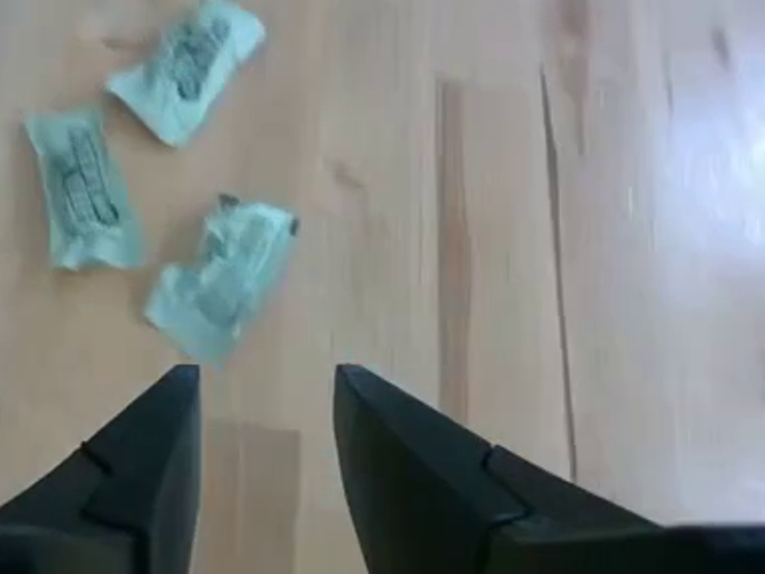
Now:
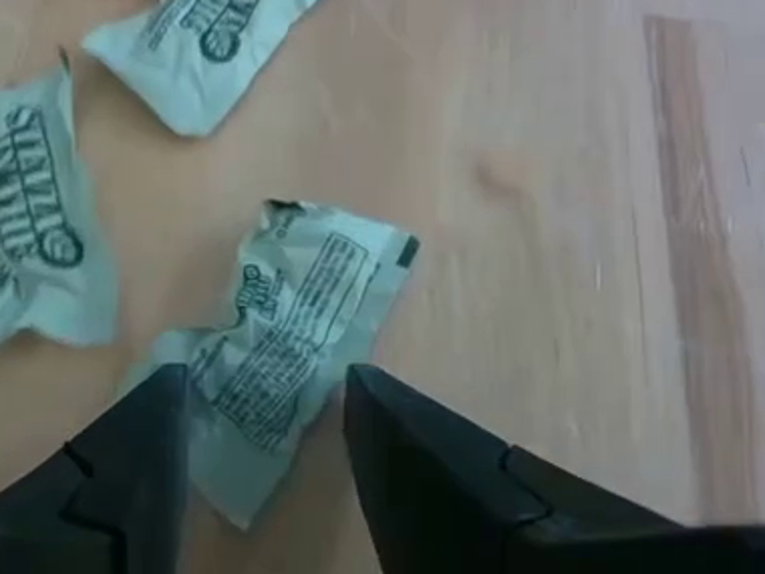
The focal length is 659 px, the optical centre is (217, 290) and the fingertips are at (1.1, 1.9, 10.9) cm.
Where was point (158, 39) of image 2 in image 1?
[152, 85]
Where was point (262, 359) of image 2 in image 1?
[220, 282]
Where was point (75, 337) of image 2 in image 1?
[120, 264]
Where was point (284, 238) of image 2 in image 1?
[229, 217]
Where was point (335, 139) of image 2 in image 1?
[256, 149]
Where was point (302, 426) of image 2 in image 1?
[240, 318]
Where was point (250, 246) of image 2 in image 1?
[211, 221]
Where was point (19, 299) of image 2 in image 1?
[86, 245]
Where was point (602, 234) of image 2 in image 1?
[403, 213]
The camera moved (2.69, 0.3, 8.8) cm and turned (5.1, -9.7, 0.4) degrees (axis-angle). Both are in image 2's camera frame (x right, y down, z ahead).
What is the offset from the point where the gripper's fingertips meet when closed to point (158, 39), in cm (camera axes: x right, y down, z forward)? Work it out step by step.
Same point in image 1: (152, 85)
Lens distortion: small
Corrected for the turn = (152, 85) rotated by (-5.1, 9.7, -0.4) degrees = (263, 148)
Disparity in y = 148 - 39 = 109 px
Pixels from centre = 148 - 290 = -142 px
Depth = (focal length * move down - pixels from centre * move ahead) / disparity = (659 * 0.3 - (-142) * 8.8) / 109 = (197.7 - (-1249.6)) / 109 = 1447.3 / 109 = 13.3 cm
Right of the camera = (x - centre x) * depth / focal length = (158 - 217) * 13.3 / 659 = -1.2 cm
Down from the camera = (y - centre y) * depth / focal length = (39 - 290) * 13.3 / 659 = -5.1 cm
Offset = (right, down, depth) - fingertips = (-1.2, -5.1, 13.3) - (1.1, 1.9, 10.9) = (-2.3, -7.0, 2.4) cm
Between the fingers? no
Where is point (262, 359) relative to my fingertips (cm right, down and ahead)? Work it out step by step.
Same point in image 1: (220, 282)
Lens distortion: small
Corrected for the turn = (220, 282) rotated by (-5.1, 9.7, -0.4) degrees = (333, 341)
Disparity in x = 333 - 262 = 71 px
Pixels from centre = 333 - 217 = 116 px
Depth = (focal length * move right - pixels from centre * move ahead) / disparity = (659 * 2.69 - 116 * 8.8) / 71 = (1772.71 - 1020.8) / 71 = 751.91 / 71 = 10.6 cm
Right of the camera = (x - centre x) * depth / focal length = (262 - 217) * 10.6 / 659 = 0.7 cm
Down from the camera = (y - centre y) * depth / focal length = (359 - 290) * 10.6 / 659 = 1.1 cm
Offset = (right, down, depth) - fingertips = (0.7, 1.1, 10.6) - (1.1, 1.9, 10.9) = (-0.4, -0.8, -0.3) cm
Between the fingers? yes
